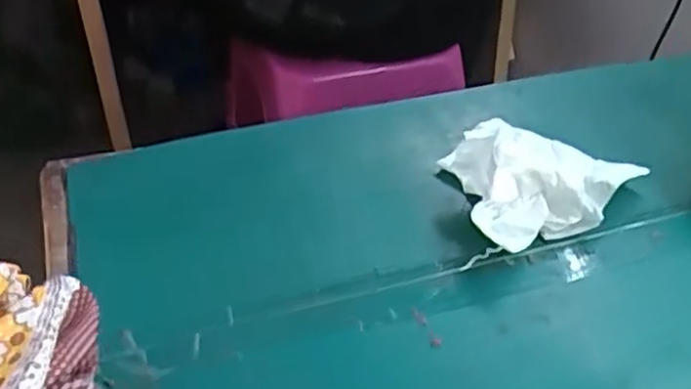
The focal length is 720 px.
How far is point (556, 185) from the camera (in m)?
0.414
